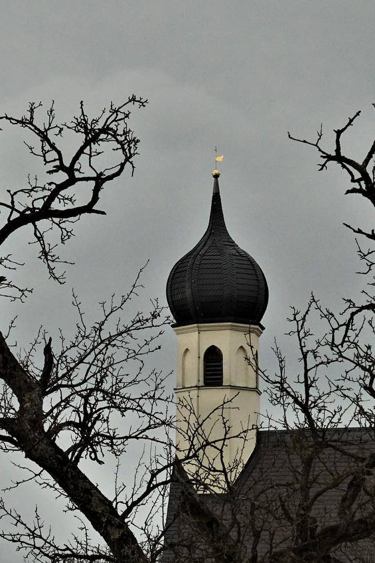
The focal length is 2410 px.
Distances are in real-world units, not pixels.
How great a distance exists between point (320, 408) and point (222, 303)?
137ft

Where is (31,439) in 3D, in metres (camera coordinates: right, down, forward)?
(-1.10, 1.12, 17.06)

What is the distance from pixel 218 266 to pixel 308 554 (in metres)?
44.9

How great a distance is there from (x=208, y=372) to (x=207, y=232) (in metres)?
5.23

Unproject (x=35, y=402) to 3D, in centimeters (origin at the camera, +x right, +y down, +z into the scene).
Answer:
(-109, 87, 1733)

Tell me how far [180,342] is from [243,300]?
1.99m

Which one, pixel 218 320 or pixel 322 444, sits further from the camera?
pixel 218 320

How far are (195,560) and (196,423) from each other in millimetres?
6052

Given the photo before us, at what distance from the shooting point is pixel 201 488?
19625 mm

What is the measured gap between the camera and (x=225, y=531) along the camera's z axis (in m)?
17.8

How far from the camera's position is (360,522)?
17292mm

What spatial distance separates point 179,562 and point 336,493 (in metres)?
36.2

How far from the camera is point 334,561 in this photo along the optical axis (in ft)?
58.9

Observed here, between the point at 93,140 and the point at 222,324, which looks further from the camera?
the point at 222,324

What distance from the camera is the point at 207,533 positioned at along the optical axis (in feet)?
58.2

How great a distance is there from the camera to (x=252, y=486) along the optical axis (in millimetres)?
18562

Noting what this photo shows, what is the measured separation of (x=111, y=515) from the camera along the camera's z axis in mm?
16972

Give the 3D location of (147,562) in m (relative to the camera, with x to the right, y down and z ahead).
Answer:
(-0.28, 1.97, 16.91)

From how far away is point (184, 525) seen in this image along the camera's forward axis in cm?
2140

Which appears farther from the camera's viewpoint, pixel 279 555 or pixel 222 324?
pixel 222 324

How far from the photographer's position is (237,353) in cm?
6164
